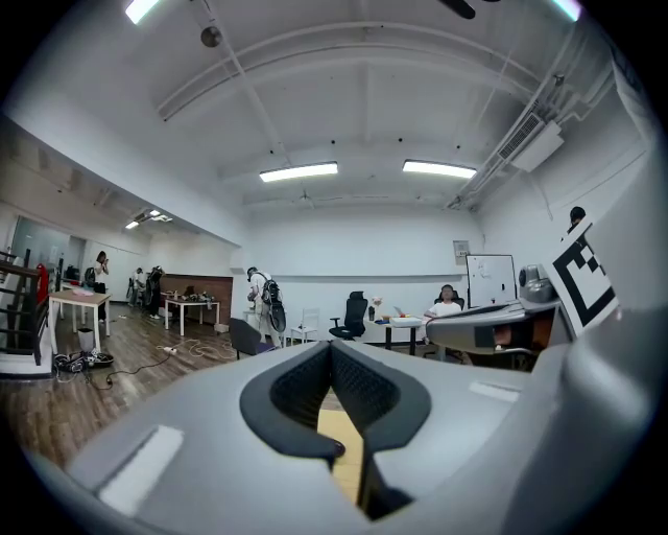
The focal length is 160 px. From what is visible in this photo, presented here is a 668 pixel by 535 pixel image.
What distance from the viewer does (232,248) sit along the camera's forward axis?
3.897 metres

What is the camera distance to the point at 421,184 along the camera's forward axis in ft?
9.883

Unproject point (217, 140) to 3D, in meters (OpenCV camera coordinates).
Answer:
(-1.975, -2.168, 1.959)

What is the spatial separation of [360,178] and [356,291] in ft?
7.931

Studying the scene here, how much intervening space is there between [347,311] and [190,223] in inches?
135.15

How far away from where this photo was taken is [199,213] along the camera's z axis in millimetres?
2321

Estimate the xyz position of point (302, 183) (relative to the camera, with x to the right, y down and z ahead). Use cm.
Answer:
(-63.2, -179.0, 321.2)

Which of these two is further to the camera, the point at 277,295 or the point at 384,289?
the point at 384,289

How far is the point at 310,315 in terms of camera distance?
2.978m

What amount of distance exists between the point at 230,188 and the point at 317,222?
7.277 feet

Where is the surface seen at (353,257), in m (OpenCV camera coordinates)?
(0.493, -0.158, 3.448)

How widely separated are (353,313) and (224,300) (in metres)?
3.401

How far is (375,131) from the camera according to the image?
6.664 feet

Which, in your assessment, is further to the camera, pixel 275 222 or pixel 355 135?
pixel 275 222

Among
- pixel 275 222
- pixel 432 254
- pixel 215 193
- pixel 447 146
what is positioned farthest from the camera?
pixel 275 222

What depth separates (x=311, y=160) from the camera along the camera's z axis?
2.642 m

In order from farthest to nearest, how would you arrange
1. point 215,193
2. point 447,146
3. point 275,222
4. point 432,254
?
point 275,222 > point 432,254 > point 215,193 > point 447,146

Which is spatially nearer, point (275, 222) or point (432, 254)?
point (432, 254)

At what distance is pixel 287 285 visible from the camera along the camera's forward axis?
3.608m

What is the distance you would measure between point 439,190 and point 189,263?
23.959 feet

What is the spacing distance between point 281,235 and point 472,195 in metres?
4.744

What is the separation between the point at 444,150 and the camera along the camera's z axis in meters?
2.132

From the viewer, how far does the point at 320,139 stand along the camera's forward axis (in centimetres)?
221.9
